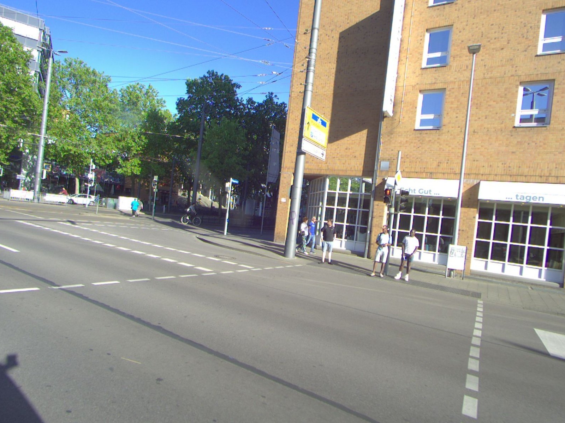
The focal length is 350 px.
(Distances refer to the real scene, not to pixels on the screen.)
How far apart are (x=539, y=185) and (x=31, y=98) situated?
164 ft

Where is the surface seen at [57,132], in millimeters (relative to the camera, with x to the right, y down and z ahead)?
(-29101, -9897, 45204)

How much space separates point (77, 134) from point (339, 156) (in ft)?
138

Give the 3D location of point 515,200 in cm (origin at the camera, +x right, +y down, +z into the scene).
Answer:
(918, -43, 1376)

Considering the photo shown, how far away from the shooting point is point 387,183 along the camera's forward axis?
646 inches

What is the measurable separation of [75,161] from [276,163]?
131 ft

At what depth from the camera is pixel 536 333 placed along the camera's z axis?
6.88 metres

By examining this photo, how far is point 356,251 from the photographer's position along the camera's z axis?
57.3 feet

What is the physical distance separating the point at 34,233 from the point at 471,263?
663 inches

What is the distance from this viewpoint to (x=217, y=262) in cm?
1104

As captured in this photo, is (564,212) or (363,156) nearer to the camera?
(564,212)

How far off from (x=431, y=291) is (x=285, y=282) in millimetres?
4882

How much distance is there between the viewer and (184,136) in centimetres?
5335

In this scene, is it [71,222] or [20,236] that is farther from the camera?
[71,222]

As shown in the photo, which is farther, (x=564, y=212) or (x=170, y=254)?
(x=564, y=212)

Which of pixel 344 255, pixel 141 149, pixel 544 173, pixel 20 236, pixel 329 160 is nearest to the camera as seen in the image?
pixel 20 236

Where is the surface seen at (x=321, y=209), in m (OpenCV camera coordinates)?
(2.18, -0.08, 19.35)

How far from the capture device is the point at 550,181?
44.4ft

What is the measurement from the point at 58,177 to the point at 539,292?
84099mm

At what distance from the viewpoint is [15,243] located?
9450mm

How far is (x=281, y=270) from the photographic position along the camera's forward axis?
11.1m

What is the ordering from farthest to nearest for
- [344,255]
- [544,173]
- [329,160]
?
[329,160]
[344,255]
[544,173]

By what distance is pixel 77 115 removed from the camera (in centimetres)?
5589
